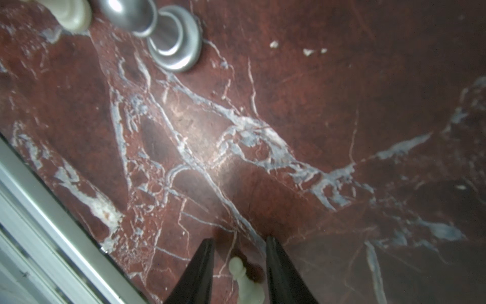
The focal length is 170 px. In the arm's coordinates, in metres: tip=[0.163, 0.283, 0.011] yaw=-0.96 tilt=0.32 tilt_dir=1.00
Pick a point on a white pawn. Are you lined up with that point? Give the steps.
White pawn: at (245, 278)
Going straight down, the gripper lands at: (240, 240)
Error right in the image ≈ 0.003 m
Error up in the image ≈ -0.024 m
Image right, in the arm's axes = (cos(yaw), sin(yaw)) = (cos(-0.96), sin(-0.96)) = (0.574, -0.819)
Image up, in the arm's axes = (-sin(yaw), cos(yaw)) = (0.819, 0.574)
Move = error right × image right + error up × image up = 0.003 × (0.574, -0.819) + (-0.024) × (0.819, 0.574) = (-0.018, -0.016) m
New position = tip + move = (0.163, 0.283) + (-0.018, -0.016) = (0.145, 0.267) m
Length of the move = √((-0.018)² + (-0.016)²) = 0.024 m
Lined up (within 0.02 m)? 0.024 ≥ 0.02, so no
